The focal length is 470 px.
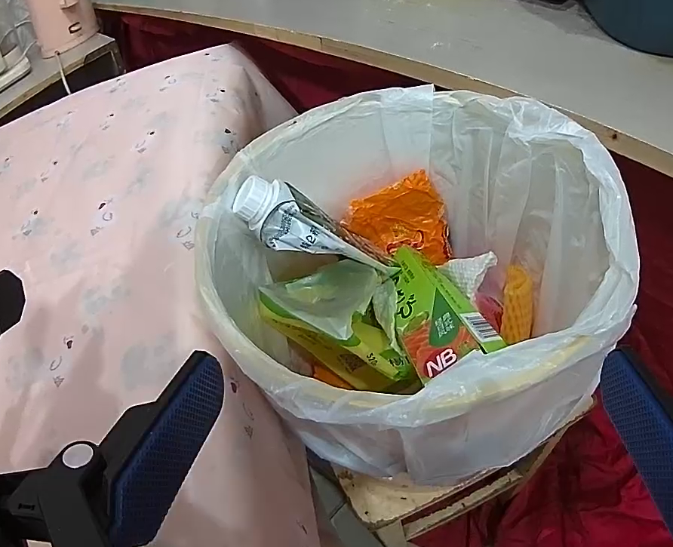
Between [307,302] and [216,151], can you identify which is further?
[216,151]

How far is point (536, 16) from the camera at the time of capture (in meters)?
0.389

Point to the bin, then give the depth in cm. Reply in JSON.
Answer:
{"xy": [561, 172], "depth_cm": 26.5}

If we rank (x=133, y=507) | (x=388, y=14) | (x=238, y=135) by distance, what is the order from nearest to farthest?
(x=133, y=507), (x=238, y=135), (x=388, y=14)

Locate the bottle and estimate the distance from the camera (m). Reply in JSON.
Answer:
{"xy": [278, 217], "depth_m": 0.280}

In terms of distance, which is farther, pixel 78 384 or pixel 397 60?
pixel 397 60

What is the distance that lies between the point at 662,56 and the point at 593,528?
64.3 cm

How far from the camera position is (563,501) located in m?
0.615

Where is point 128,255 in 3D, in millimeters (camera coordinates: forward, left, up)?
(284, 136, 9)

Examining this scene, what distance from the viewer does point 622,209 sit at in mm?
204

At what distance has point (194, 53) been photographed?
505 millimetres

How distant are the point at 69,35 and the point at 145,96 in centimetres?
56.6

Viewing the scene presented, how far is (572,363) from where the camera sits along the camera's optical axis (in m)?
0.174

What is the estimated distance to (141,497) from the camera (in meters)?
0.072

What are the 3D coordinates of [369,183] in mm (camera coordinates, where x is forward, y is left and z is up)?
(370, -26, 72)

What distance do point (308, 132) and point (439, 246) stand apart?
14.8 cm

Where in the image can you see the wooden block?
(448, 504)

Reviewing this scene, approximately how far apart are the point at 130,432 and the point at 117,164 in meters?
0.344

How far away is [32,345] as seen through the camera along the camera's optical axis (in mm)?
249

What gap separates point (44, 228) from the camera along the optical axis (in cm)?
32.8

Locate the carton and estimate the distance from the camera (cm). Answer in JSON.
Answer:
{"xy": [444, 327], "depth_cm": 28.1}
